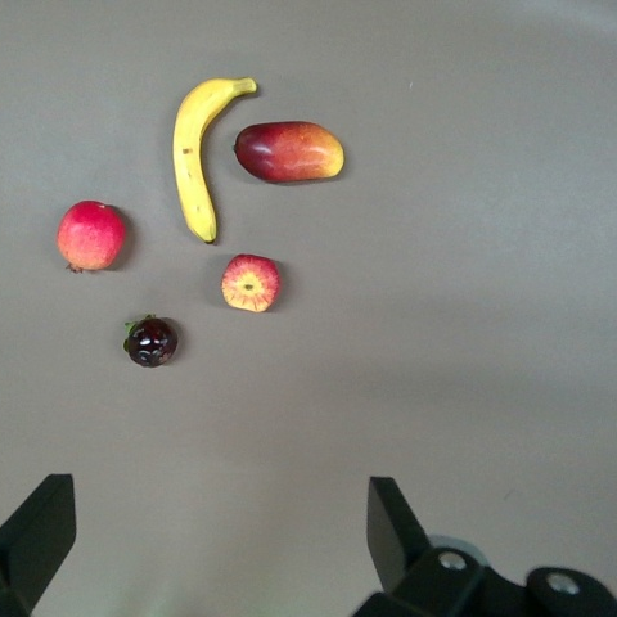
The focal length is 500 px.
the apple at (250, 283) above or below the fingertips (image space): above
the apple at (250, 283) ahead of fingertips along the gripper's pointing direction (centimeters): 40.4
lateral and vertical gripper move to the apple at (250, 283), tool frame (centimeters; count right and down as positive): (0.7, -6.1)
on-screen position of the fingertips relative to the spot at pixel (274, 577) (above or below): above
